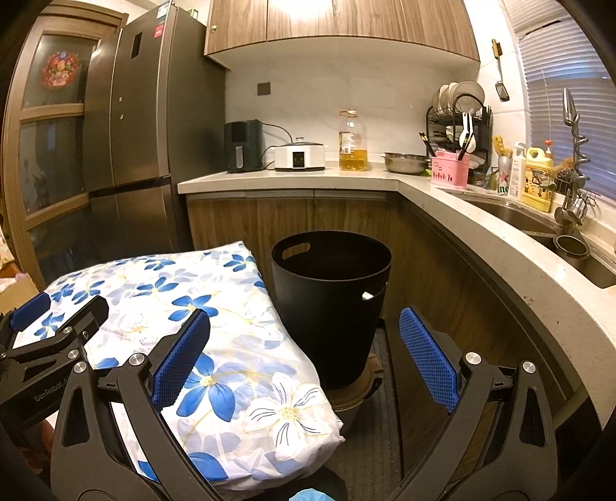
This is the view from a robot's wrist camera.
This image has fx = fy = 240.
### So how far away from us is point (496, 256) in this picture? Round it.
25 cm

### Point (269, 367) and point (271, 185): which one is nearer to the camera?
point (269, 367)

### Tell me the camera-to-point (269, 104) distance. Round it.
129 cm

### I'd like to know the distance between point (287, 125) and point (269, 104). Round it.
19 cm

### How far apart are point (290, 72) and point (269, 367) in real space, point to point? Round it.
156 cm

